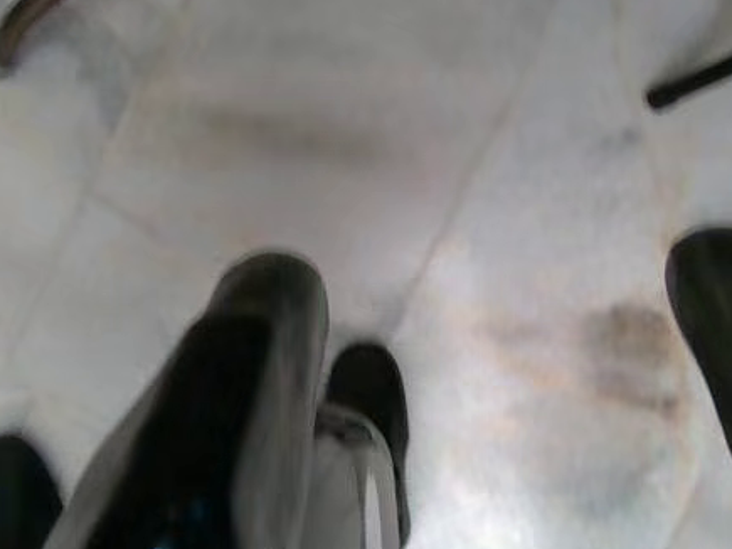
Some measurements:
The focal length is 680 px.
**Question:** Range to the spot at <81, 351>?
**Answer:** 0.673 m

**Question:** Along the viewing direction, how far away is the spot at <574, 401>?
**Answer:** 0.622 m

**Question:** Next, the distance between the spot at <551, 356> and the spot at <15, 73>.
**Answer:** 0.588 m

**Question:** Which is further off, the spot at <108, 455> or the spot at <551, 356>?
**Answer:** the spot at <551, 356>

**Question:** At what distance from the camera does the spot at <291, 133> appear?
**Answer:** 0.655 m

**Question:** Can you measure the spot at <291, 133> to the spot at <81, 351>?
**Answer:** 0.287 m

